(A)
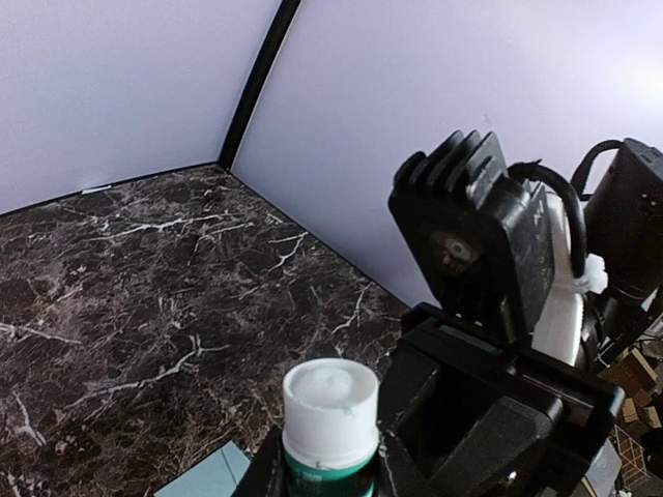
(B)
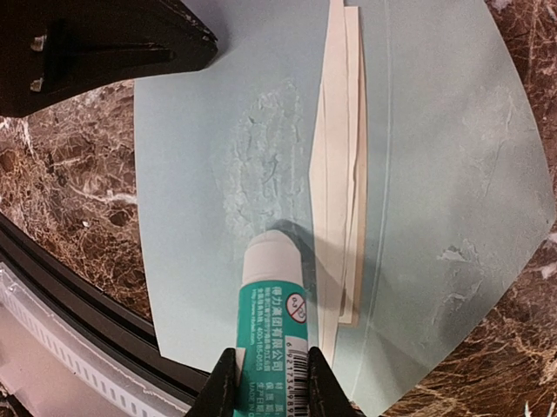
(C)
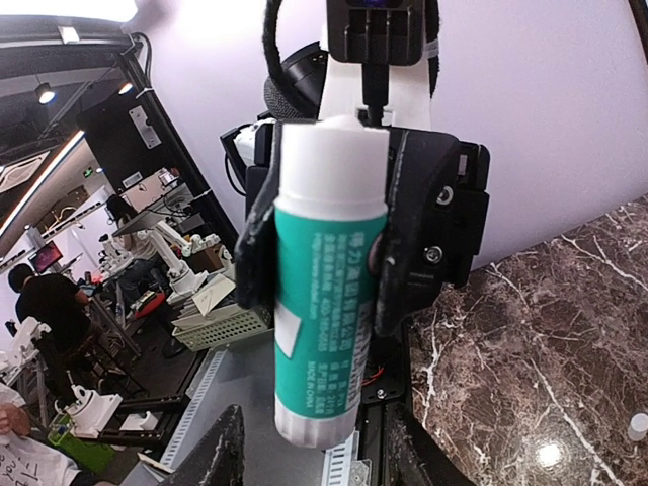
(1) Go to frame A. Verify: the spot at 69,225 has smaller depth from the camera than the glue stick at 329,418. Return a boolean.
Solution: False
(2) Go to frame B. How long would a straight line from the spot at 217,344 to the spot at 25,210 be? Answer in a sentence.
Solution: The Euclidean distance from the spot at 217,344 to the spot at 25,210 measures 18.0 centimetres.
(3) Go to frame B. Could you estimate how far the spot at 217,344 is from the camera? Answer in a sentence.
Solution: Looking through the camera, the spot at 217,344 is about 13.9 centimetres away.
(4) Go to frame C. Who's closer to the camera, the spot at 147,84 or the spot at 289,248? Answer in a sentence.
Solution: Weighing the spot at 147,84 against the spot at 289,248 for camera distance, the nearer is the spot at 289,248.
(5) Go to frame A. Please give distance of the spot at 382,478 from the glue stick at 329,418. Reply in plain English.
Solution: Straight-line distance, the spot at 382,478 to the glue stick at 329,418: 2.0 centimetres.
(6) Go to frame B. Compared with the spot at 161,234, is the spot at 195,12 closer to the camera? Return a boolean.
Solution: True
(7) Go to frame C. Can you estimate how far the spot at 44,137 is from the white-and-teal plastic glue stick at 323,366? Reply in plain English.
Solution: Straight-line distance, the white-and-teal plastic glue stick at 323,366 to the spot at 44,137: 477.6 centimetres.
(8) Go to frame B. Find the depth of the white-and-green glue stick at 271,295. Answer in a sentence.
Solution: Along the camera's viewing axis, the white-and-green glue stick at 271,295 is 8.8 centimetres out.
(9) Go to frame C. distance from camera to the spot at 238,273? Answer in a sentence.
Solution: The spot at 238,273 appears at a camera distance of 7.1 centimetres.
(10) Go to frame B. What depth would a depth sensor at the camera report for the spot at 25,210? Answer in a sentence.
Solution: The distance from the camera to the spot at 25,210 comes out to 17.7 centimetres.
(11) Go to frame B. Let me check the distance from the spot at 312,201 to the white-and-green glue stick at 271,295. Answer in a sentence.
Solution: A straight line from the spot at 312,201 to the white-and-green glue stick at 271,295 would be 3.9 centimetres long.
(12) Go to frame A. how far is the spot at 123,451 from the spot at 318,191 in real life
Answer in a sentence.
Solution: In the real scene, the spot at 318,191 and the spot at 123,451 are separated by 65.9 centimetres, point to point.
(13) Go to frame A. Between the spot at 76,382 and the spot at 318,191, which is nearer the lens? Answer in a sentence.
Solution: In the depth comparison of the spot at 318,191 and the spot at 76,382, the closer one is the spot at 76,382.
